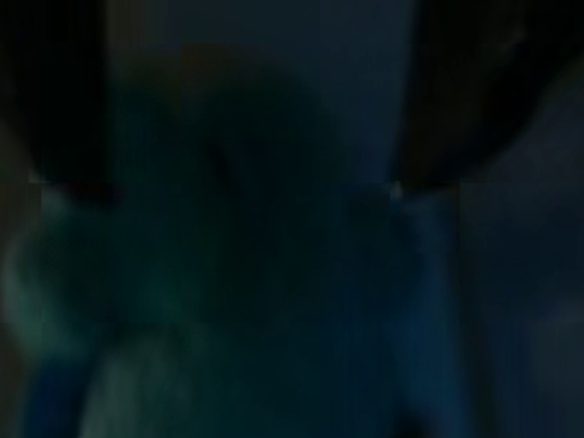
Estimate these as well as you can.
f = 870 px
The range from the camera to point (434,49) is ten centimetres.
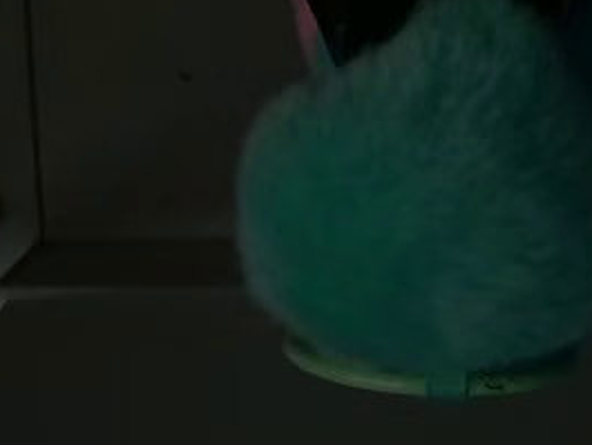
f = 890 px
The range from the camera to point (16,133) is seventy-two centimetres.
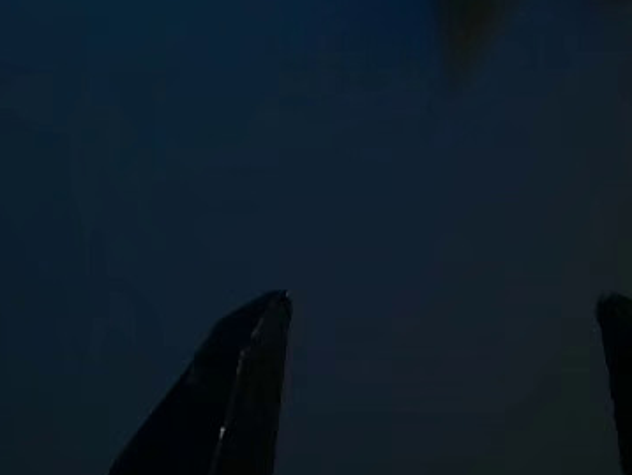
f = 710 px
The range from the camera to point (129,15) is twenty-two centimetres.
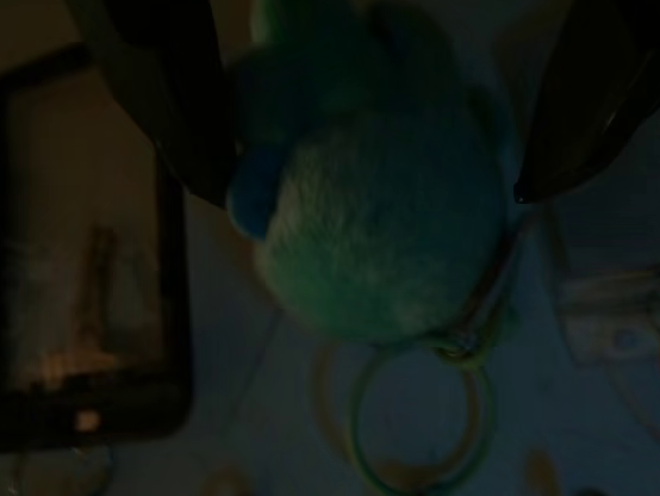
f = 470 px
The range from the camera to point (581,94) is eight centimetres.
